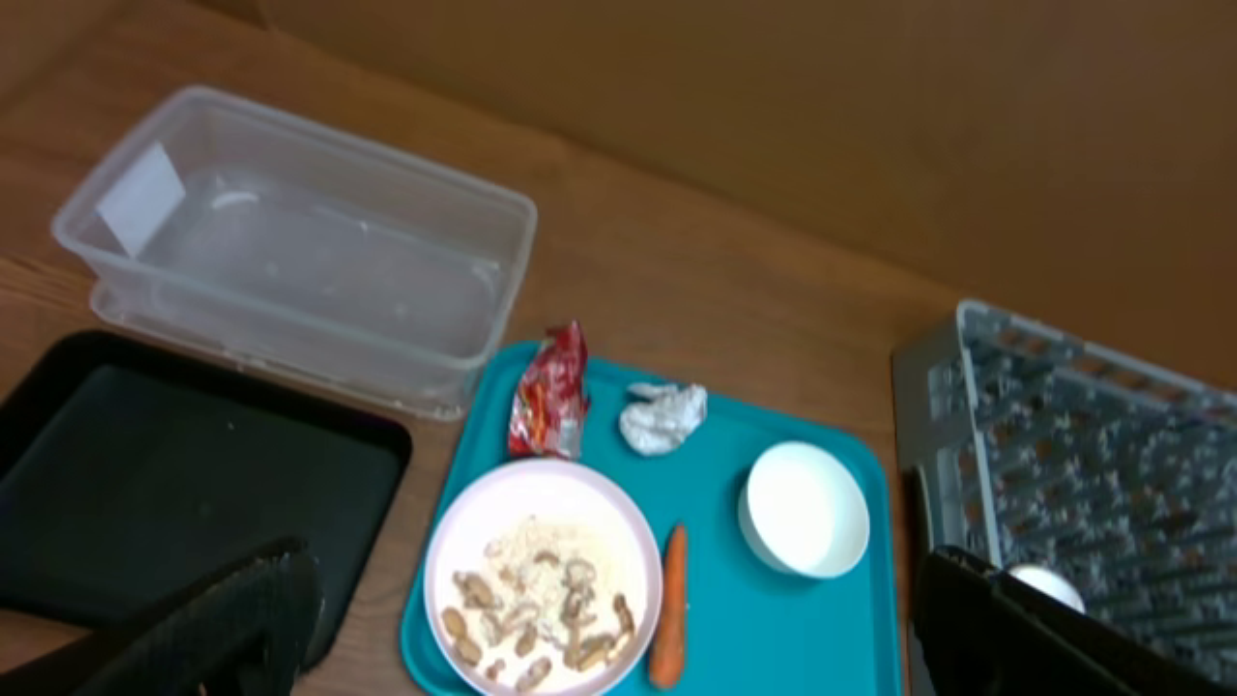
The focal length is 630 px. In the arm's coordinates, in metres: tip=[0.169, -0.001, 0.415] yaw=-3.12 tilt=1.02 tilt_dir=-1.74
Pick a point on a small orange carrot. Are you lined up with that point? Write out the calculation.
Small orange carrot: at (667, 658)
Where the gripper would land if lowered vertically: (437, 687)
Offset right in the image ~ 0.165 m
Offset up in the image ~ 0.022 m
Image right, in the arm's axes = (cos(yaw), sin(yaw)) = (cos(-3.12), sin(-3.12)) = (-1.000, -0.022)
Image up, in the arm's axes = (-sin(yaw), cos(yaw)) = (0.022, -1.000)
Move = offset right * image right + offset up * image up = 0.165 * (-1.000, -0.022) + 0.022 * (0.022, -1.000) = (-0.165, -0.026) m
Goal = tip + move = (0.169, -0.001) + (-0.165, -0.026) = (0.004, -0.027) m
Distance to move = sqrt((-0.165)**2 + (-0.026)**2) = 0.167 m
Lined up (within 0.02 m)? 0.167 >= 0.02, so no
